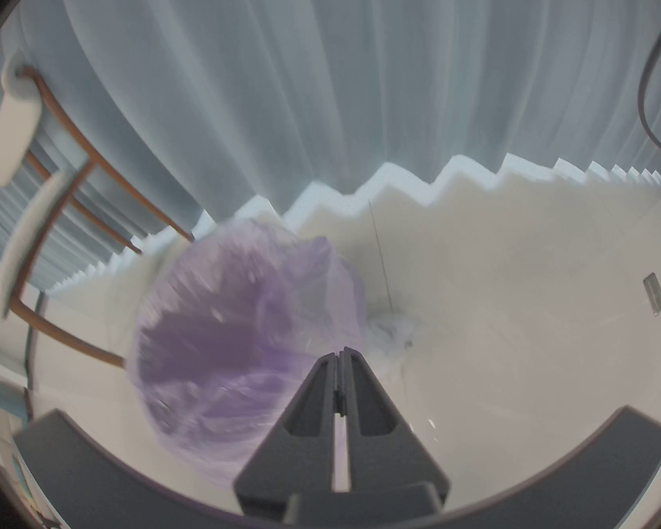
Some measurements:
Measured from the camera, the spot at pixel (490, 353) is 29 cm away.
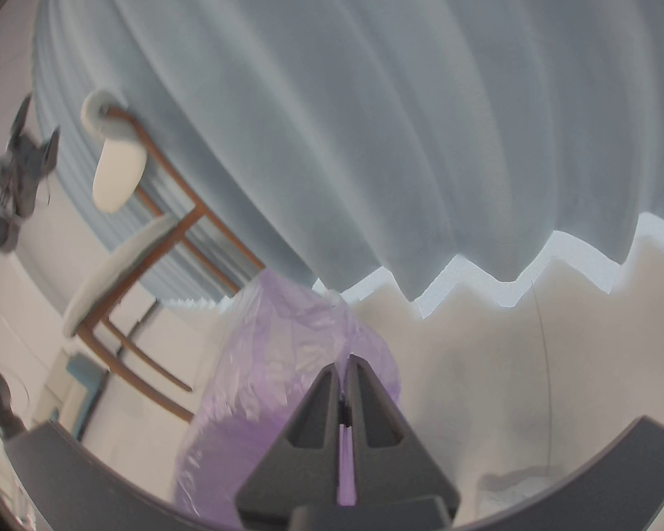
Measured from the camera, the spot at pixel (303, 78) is 20 cm away.
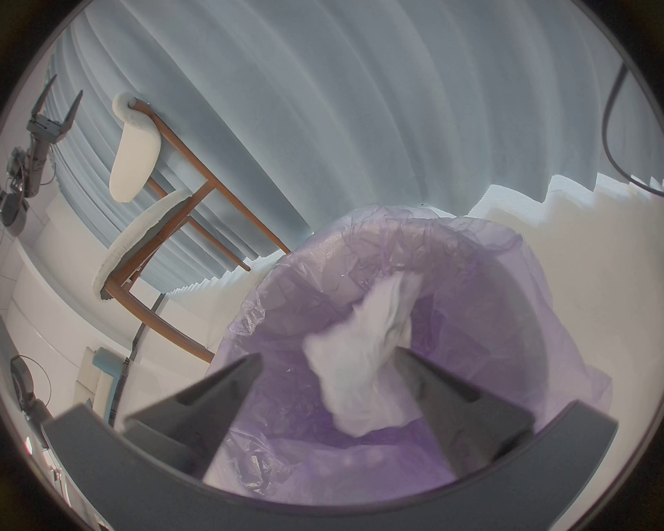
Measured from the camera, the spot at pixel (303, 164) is 40 cm away.
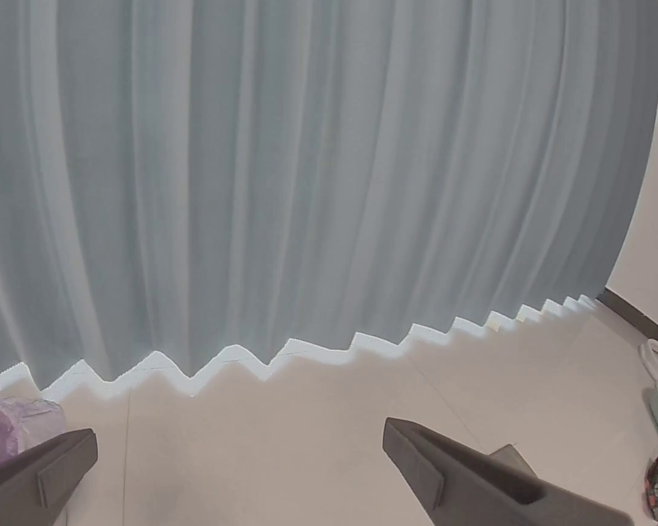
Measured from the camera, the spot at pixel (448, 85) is 63 cm away.
